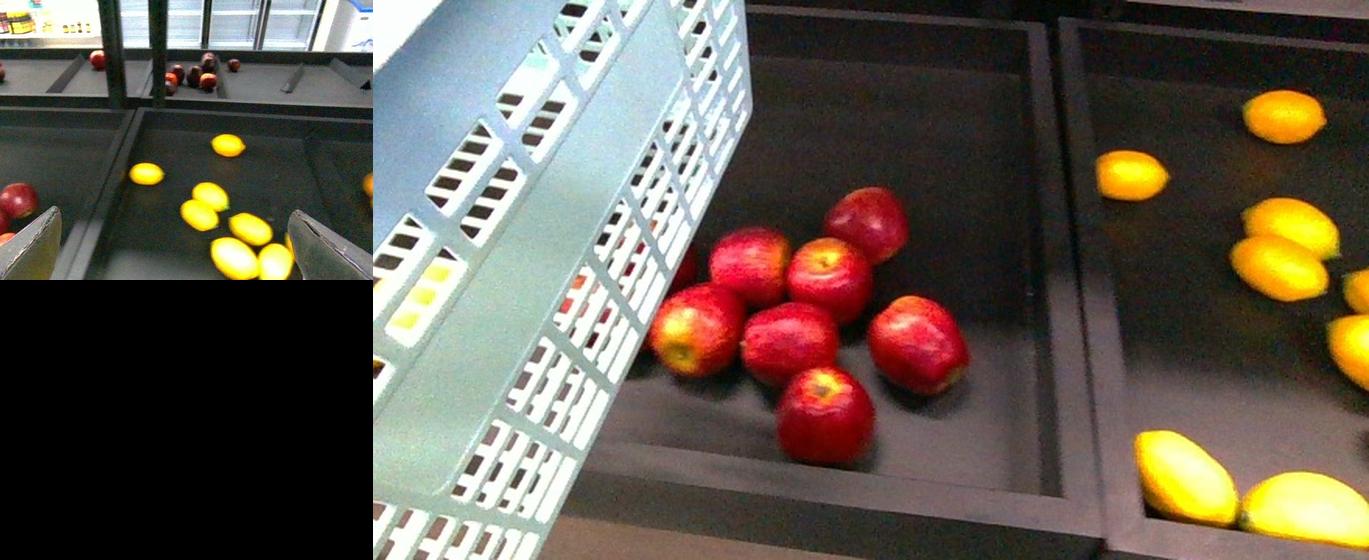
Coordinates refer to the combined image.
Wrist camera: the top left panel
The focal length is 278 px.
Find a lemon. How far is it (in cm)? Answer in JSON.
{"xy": [146, 172], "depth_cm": 71.0}
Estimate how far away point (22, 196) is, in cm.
61.6
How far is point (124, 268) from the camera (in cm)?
53.2
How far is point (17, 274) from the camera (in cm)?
7.2
